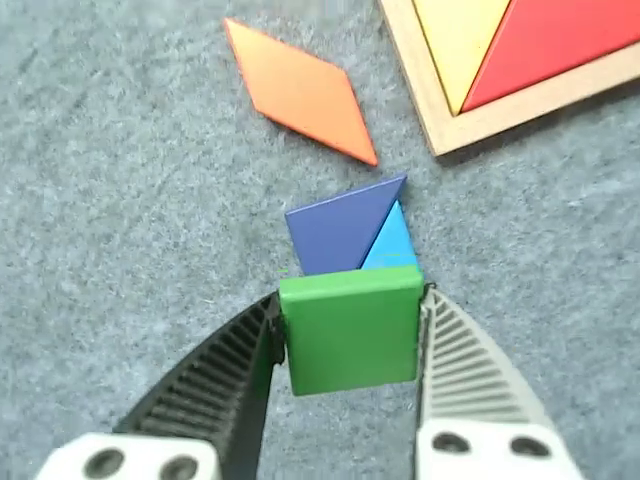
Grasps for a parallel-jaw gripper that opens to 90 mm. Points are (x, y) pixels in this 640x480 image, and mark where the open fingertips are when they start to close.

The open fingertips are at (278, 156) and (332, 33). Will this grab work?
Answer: Yes

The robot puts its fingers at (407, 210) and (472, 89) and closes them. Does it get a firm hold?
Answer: No

